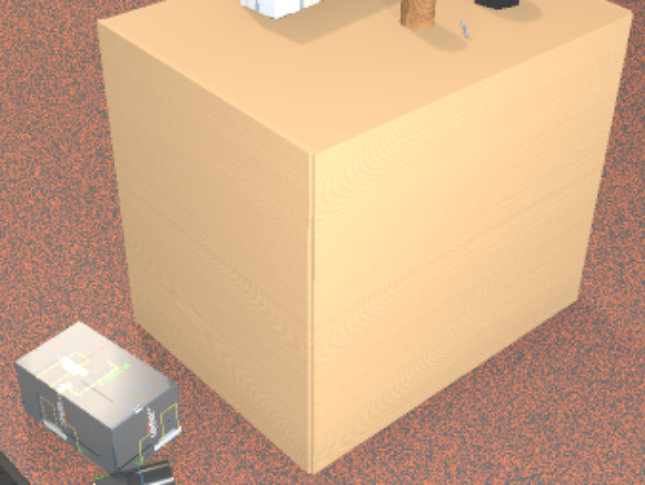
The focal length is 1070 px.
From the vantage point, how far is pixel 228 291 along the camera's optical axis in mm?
904

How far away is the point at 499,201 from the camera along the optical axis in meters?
0.920

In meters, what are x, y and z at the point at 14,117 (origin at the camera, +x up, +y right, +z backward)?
(0.161, -0.397, -1.408)

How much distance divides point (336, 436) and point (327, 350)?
4.22 inches

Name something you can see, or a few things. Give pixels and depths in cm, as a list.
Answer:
- cylinder (418,4): 87.9 cm

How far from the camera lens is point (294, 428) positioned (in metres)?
0.909

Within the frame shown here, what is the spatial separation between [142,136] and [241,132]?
0.510 ft

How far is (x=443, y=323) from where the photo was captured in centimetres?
95.3

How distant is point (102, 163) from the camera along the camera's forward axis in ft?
4.338

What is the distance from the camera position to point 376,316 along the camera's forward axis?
2.870ft

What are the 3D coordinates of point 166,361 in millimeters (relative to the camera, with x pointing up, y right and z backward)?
(-115, -149, -1037)

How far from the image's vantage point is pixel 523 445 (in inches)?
37.42

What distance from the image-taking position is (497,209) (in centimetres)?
92.4
